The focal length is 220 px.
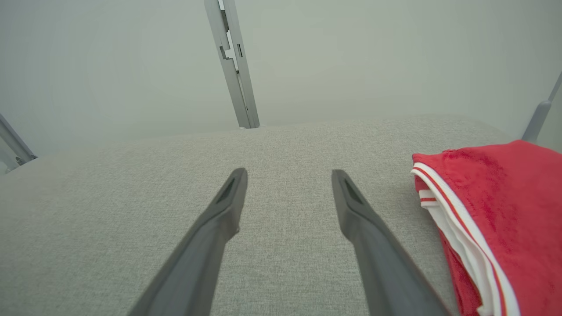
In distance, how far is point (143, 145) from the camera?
452 millimetres

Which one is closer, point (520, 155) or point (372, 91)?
point (520, 155)

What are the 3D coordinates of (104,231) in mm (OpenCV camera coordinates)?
(-212, 89, 254)

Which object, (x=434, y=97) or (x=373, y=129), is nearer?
(x=373, y=129)

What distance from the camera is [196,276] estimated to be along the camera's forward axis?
0.06 m

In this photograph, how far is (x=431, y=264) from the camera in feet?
0.58

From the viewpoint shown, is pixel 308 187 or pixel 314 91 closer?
pixel 308 187

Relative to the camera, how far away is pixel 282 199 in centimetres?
25.5

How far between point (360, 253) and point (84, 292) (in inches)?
10.35

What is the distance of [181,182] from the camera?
12.13 inches

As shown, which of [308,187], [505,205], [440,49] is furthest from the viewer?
[440,49]

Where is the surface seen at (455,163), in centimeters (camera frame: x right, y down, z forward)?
(15.8, 0.6, 19.2)

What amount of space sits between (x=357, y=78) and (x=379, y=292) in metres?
0.69

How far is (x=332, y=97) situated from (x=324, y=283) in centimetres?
60.9

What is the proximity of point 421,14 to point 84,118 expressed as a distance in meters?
1.13

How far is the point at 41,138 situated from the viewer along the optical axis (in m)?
0.83

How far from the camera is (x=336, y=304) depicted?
16.3cm

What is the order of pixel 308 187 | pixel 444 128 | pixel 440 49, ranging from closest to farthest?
1. pixel 308 187
2. pixel 444 128
3. pixel 440 49

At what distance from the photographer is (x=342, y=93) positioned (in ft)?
2.25

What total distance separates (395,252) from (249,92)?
697 millimetres

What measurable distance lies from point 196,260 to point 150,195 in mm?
281

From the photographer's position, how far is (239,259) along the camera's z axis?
7.93 inches

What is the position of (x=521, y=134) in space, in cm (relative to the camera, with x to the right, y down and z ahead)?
(83.7, -7.9, 71.4)
